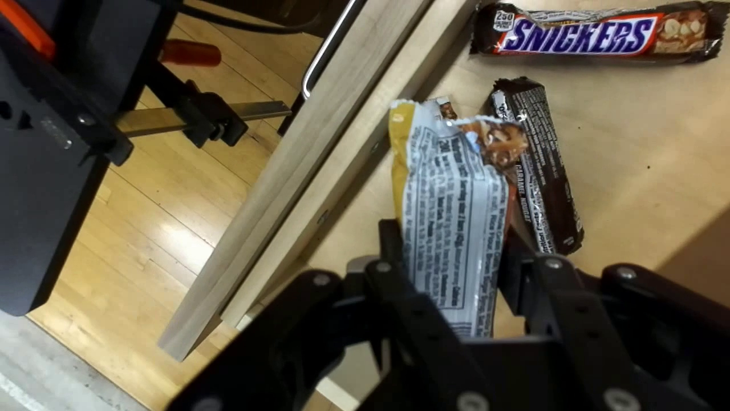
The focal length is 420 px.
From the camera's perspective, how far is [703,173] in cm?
26.6

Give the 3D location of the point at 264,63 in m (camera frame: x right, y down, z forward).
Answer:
(-0.247, -0.342, 1.005)

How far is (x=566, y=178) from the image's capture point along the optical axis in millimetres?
261

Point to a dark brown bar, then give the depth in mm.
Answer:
(542, 170), 258 mm

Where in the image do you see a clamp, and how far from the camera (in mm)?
(210, 117), 303 mm

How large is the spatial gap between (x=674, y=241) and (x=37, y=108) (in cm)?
38.7

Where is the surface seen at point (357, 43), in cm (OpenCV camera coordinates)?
(-0.4, -7.3, 18.8)

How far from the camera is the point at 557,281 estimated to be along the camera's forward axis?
118mm

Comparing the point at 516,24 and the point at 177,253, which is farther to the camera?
the point at 177,253

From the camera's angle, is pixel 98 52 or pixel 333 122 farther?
pixel 98 52

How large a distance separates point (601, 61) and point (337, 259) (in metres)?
0.229

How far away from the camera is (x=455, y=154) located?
0.142 meters

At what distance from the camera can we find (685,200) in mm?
272

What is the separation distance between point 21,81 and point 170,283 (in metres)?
1.157

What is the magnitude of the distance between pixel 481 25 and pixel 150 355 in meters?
1.464

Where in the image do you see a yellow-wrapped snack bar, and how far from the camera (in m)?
(457, 274), 0.145 m

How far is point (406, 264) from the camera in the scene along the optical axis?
0.146 meters

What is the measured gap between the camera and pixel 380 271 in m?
0.125

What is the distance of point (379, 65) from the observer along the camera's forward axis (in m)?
0.189

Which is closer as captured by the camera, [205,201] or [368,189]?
[368,189]
